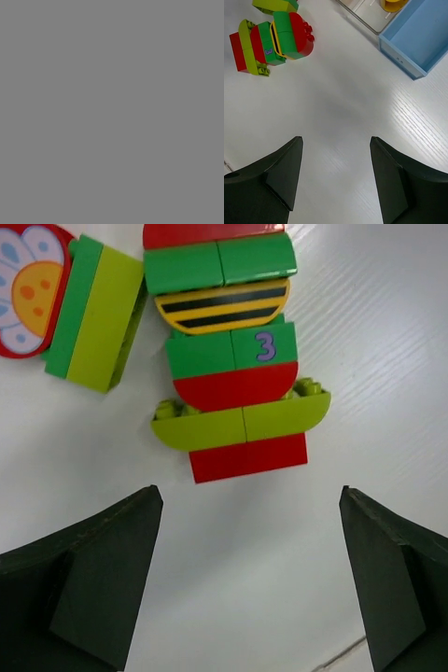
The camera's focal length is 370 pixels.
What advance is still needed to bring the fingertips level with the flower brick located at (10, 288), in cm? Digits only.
7.1
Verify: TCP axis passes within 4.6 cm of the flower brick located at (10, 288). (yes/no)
no
